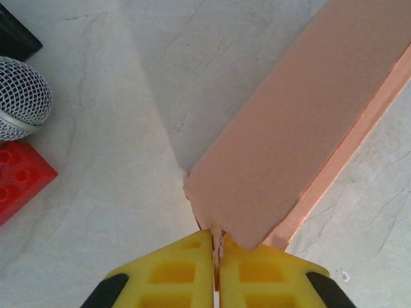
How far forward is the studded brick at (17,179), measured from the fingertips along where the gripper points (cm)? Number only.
7.3
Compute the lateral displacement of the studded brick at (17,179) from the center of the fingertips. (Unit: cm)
left by 12.5
